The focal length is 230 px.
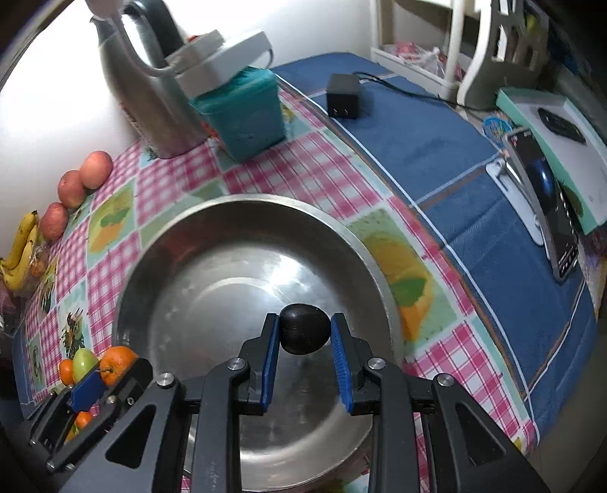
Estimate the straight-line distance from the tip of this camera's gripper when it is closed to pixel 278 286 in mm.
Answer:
57

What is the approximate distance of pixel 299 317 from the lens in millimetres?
115

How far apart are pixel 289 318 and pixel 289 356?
2.38 inches

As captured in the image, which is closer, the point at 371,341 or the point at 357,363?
the point at 357,363

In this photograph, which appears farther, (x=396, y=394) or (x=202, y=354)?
(x=202, y=354)

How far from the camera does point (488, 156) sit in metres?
0.200

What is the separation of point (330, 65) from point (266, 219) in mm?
369

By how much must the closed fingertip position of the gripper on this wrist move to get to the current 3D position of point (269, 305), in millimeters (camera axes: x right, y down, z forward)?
(-26, -2, 46)

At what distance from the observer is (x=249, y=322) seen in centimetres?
17.3

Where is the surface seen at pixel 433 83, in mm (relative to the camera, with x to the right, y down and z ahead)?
(236, -319, 276)

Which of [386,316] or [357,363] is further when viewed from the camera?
[386,316]

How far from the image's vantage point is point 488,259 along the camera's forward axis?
16.0 centimetres

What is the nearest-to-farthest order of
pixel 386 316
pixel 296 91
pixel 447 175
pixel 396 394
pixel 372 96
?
pixel 396 394 < pixel 386 316 < pixel 447 175 < pixel 372 96 < pixel 296 91

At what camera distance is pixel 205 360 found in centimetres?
16.7

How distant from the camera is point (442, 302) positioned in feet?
0.509

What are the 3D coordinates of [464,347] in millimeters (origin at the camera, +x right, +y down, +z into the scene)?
(125, 66, 139)

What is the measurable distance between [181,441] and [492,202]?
0.297 meters

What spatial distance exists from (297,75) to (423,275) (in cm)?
38.0

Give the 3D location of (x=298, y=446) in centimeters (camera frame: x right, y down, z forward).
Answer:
(-0.3, 13.5, 13.0)

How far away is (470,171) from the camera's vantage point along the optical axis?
0.195 meters

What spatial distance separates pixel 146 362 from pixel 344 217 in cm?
18.9

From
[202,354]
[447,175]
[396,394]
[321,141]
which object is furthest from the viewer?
[321,141]

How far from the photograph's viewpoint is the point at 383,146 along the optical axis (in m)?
0.219

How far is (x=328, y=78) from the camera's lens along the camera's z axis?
0.292m

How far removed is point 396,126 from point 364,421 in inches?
11.56

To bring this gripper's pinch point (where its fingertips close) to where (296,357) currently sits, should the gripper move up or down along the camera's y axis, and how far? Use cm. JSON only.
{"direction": "down", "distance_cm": 3.3}

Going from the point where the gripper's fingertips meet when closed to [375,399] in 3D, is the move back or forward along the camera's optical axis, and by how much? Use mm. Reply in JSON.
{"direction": "back", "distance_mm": 65}
